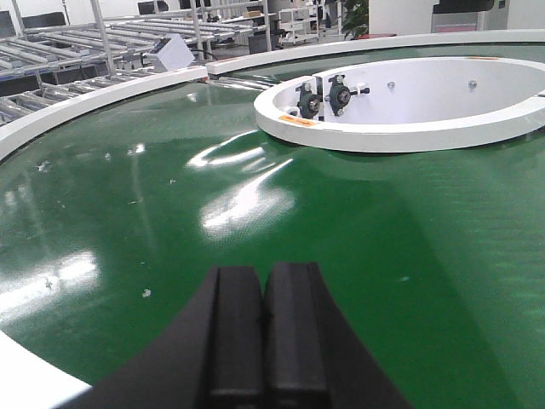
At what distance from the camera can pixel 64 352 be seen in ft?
1.057

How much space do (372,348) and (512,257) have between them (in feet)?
0.541

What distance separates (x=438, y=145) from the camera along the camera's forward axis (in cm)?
59.5

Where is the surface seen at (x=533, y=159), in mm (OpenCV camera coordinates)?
(347, -34, 548)

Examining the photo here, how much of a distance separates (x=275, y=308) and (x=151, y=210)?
1.502 ft

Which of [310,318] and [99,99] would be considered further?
[99,99]

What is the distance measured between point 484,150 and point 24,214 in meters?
0.633

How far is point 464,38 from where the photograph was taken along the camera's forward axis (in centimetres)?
146.5

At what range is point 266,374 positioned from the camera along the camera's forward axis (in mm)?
81

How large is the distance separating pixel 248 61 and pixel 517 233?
1.232m

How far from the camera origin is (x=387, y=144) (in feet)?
1.984

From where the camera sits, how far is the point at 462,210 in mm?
451

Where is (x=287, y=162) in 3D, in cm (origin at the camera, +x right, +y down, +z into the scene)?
(3.4, -3.5, 62.9)

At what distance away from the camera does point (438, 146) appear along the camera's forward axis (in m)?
0.597

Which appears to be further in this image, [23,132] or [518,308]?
[23,132]

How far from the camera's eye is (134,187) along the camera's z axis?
60.7 centimetres

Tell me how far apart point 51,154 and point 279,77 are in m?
0.726

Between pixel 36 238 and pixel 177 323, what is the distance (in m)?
0.474

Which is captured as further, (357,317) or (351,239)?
(351,239)

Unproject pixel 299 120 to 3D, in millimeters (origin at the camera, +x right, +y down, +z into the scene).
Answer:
(57, -109, 697)

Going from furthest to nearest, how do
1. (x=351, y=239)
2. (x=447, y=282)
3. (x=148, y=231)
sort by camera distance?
1. (x=148, y=231)
2. (x=351, y=239)
3. (x=447, y=282)

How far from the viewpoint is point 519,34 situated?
4.481 feet

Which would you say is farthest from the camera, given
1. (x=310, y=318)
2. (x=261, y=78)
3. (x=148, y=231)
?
(x=261, y=78)
